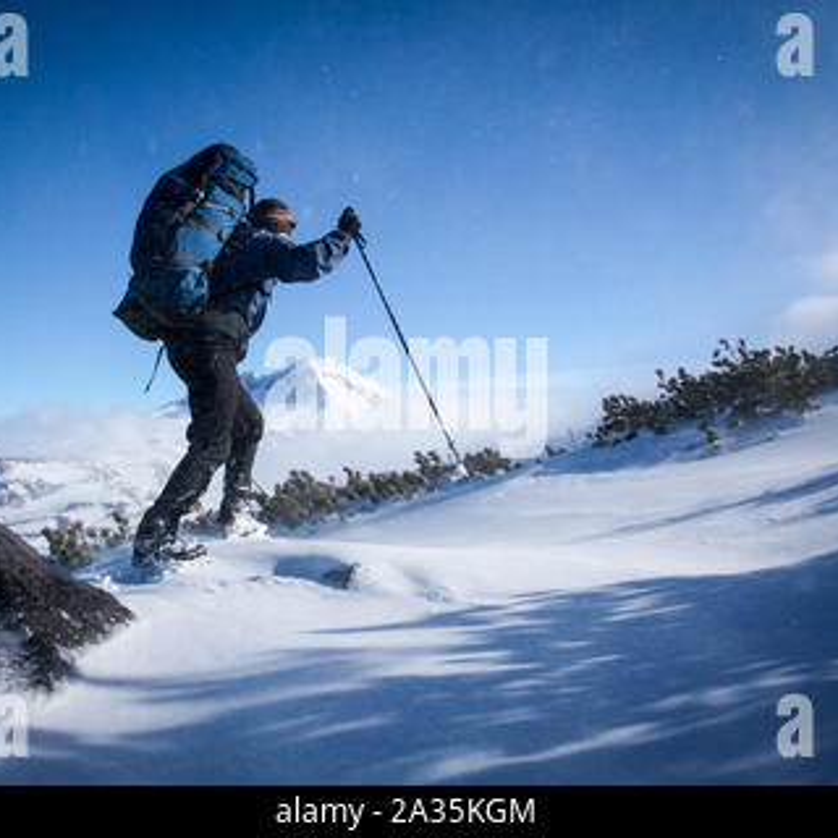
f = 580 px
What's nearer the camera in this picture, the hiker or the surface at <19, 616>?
The surface at <19, 616> is in front.

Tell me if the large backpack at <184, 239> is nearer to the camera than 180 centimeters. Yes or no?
no

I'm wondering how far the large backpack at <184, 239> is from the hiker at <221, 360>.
Looks like 50 centimeters.

